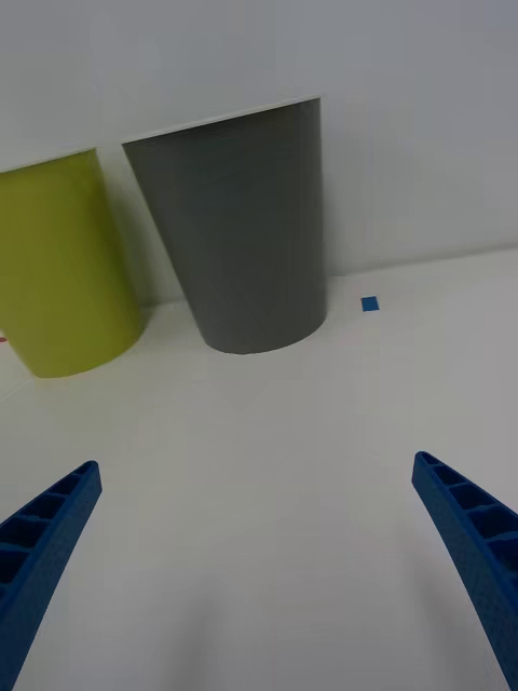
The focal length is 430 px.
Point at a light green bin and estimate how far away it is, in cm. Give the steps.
Position in the image: (58, 270)
Endpoints: (32, 165), (85, 371)
Size in the image = √((85 − 32)² + (371 − 165)²) = 213 px
Actual size ≈ 23.1 cm
Distance = focal length × actual size / size in the image = 430 × 23.1 / 213 = 46.6 cm
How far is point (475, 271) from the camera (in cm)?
53.6
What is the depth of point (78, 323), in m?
0.48
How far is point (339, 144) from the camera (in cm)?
51.9
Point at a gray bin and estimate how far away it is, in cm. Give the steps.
Position in the image: (248, 238)
Endpoints: (220, 120), (275, 349)
Size in the image = √((275 − 220)² + (349 − 120)²) = 236 px
Actual size ≈ 22.9 cm
Distance = focal length × actual size / size in the image = 430 × 22.9 / 236 = 41.7 cm
